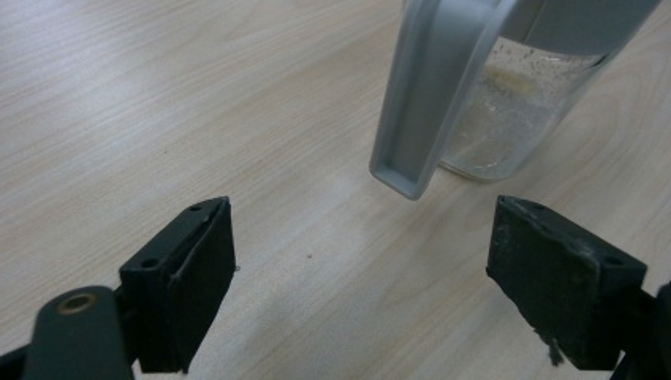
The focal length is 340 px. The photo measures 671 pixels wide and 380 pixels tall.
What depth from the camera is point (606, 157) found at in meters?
0.17

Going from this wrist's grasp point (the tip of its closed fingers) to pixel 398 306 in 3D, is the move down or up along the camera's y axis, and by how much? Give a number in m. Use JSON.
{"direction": "down", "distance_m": 0.035}

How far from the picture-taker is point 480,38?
0.09 meters

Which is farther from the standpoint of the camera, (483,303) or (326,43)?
(326,43)

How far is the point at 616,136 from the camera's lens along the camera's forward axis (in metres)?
0.17

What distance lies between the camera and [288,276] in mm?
130

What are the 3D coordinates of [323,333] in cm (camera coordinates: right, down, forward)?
(-0.4, 5.0, 11.9)

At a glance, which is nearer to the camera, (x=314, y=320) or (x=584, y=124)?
(x=314, y=320)

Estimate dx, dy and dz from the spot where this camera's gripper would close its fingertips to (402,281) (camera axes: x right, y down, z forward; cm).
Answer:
(1.6, 2.7, 1.6)

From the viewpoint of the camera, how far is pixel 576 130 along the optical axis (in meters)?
0.17

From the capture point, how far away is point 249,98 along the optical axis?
0.18 metres

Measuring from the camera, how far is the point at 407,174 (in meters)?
0.13

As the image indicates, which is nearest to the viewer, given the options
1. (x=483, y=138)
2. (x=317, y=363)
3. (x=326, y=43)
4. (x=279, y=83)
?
(x=317, y=363)

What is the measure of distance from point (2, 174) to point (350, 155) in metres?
0.16

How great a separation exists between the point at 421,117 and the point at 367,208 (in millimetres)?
52

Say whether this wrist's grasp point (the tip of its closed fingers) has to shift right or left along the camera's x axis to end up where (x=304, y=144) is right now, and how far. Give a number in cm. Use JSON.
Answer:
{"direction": "left", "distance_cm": 2.5}

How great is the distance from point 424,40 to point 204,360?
12.1 cm

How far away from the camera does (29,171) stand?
0.15m

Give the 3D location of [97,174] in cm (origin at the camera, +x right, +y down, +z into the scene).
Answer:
(-10.8, -0.7, 15.4)

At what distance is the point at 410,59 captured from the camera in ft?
0.32

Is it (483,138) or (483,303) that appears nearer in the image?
(483,303)

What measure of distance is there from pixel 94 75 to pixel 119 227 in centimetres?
10.5

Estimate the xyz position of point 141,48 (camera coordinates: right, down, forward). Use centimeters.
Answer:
(-11.7, -8.6, 20.5)

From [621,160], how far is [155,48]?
0.852ft

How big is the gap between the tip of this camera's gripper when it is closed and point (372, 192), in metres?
0.04

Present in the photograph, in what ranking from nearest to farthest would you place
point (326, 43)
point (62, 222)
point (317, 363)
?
point (317, 363), point (62, 222), point (326, 43)

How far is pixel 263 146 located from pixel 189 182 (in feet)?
0.12
